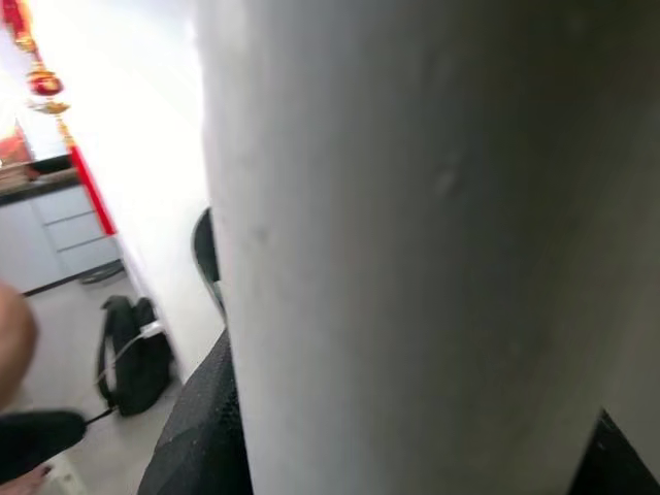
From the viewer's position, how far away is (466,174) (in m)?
0.041

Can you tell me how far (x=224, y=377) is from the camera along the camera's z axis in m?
0.068

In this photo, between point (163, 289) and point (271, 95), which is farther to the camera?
point (163, 289)

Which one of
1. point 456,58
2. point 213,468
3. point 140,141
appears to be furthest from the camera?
point 140,141

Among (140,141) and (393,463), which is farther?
(140,141)

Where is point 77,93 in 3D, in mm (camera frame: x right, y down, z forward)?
(-489, -294, 816)

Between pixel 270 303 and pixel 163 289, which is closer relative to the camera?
pixel 270 303

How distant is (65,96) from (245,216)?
958 millimetres

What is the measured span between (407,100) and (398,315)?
22 mm

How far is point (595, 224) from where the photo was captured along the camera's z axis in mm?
46

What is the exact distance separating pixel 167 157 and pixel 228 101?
0.934m

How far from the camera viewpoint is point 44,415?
187 millimetres

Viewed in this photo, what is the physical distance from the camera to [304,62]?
1.58 inches

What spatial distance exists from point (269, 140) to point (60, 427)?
0.207 meters

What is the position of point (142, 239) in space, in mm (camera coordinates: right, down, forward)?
(-414, -10, 933)

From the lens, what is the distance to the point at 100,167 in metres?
0.864

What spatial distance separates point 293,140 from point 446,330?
2.6 centimetres

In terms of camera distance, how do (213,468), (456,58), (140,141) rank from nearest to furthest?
(456,58)
(213,468)
(140,141)

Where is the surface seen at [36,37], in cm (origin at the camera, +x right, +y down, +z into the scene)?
(-54.8, -38.8, 78.9)

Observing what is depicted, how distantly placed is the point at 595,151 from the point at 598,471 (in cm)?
5.0

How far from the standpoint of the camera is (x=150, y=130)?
876 mm

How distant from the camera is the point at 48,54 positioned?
78.8 centimetres

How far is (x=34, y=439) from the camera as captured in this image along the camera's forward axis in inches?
7.31
